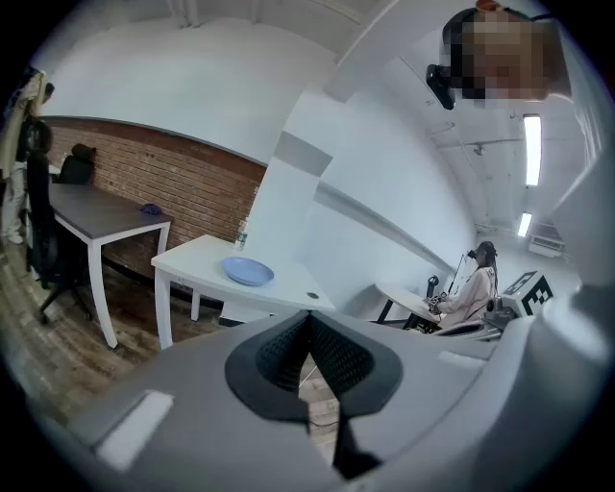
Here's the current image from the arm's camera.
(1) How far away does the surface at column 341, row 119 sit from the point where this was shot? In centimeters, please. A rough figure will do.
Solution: 89 cm.
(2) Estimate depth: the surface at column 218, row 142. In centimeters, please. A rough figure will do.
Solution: The surface at column 218, row 142 sits about 85 cm away.
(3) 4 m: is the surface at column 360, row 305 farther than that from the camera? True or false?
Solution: false
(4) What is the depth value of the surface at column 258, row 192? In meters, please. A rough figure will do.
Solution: It's 0.98 m away.
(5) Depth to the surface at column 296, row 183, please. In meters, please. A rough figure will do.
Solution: About 1.05 m from the camera.
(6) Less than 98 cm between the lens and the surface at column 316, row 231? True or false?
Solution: false
